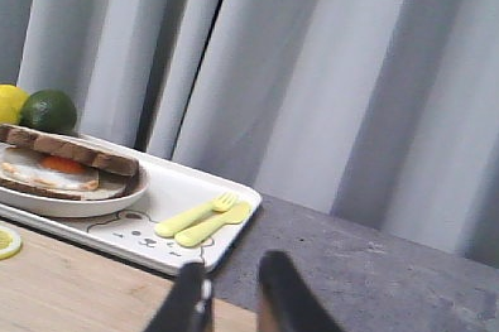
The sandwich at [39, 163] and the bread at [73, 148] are 4.1 centimeters apart.
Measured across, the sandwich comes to 6.3 centimeters.
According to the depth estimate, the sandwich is 63.0 centimeters from the camera.
